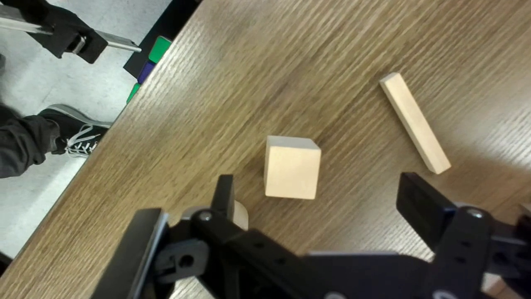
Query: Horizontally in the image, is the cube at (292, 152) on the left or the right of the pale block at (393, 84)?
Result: left
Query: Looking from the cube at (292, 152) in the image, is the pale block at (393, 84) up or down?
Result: up
